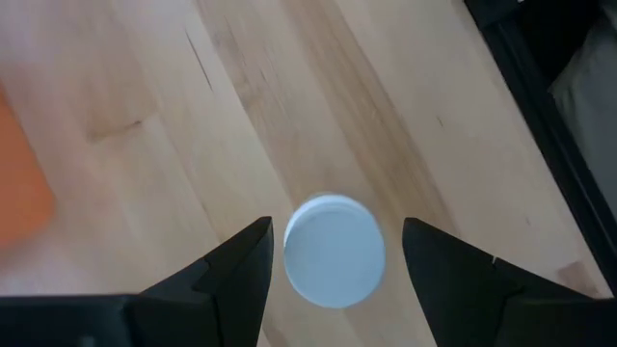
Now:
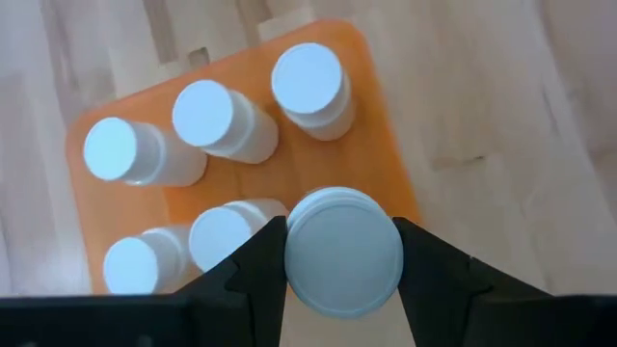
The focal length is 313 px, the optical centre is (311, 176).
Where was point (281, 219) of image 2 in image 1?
on the gripper
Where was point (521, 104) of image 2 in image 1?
[171, 58]
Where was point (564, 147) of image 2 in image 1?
[220, 99]
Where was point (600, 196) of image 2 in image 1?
[255, 143]
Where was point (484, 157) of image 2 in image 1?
[141, 121]
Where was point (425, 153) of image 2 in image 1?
[79, 125]
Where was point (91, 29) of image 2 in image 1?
out of view
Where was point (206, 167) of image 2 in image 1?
out of view
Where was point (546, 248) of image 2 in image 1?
[213, 207]
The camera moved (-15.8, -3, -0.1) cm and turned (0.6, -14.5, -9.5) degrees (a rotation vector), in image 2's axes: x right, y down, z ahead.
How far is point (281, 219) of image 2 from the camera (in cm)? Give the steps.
In image 1: it moves with the camera, so can't triangulate
Estimated depth: about 10.4 cm
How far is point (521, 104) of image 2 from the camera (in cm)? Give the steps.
In image 1: (171, 58)
Lens distortion: small
Corrected for the turn = (171, 58) rotated by (-0.6, 14.5, 9.5) degrees = (277, 56)
Disparity in x = 277 - 521 = -244 px
Pixels from centre = 277 - 311 = -34 px
Depth = (focal length * move right - pixels from centre * move ahead) / disparity = (313 * (-15.8) - (-34) * (-0.1)) / (-244) = (-4945.4 - 3.4) / (-244) = -4948.8 / (-244) = 20.3 cm
